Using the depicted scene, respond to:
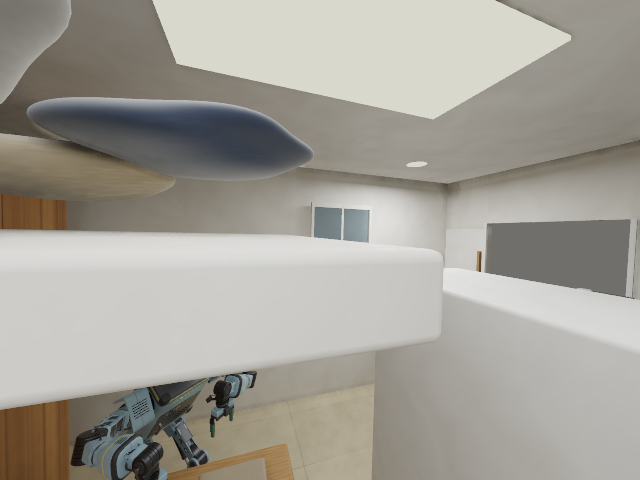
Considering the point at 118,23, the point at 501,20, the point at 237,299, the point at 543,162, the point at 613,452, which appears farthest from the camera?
the point at 543,162

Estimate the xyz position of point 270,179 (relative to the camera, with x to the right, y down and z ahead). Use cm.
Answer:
(-54.1, -66.1, 259.6)

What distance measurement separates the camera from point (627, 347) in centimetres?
56.7

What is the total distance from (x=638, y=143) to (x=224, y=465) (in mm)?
3470

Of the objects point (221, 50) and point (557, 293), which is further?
point (557, 293)

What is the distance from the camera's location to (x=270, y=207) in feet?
8.555

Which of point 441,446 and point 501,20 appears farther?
point 441,446

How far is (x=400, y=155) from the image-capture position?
2.217 m

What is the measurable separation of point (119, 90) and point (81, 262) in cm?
165.0

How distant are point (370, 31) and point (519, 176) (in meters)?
2.538

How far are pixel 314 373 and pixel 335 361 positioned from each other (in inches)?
11.35

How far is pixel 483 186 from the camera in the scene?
287.3cm

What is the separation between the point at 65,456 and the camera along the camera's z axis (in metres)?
1.732

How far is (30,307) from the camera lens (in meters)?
0.157

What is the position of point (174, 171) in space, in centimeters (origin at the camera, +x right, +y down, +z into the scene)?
(-43.2, -20.3, 70.5)

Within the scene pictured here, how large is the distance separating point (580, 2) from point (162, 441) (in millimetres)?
3742

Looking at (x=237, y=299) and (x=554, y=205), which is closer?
(x=237, y=299)

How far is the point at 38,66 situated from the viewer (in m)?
1.097

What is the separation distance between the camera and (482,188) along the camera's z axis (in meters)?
2.884

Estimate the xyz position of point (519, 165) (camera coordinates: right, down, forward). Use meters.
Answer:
(2.048, -0.765, 2.438)

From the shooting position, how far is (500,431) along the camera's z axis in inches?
32.93

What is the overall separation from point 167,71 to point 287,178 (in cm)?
158.6

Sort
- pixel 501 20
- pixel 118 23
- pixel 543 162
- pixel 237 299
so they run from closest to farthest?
pixel 237 299
pixel 501 20
pixel 118 23
pixel 543 162
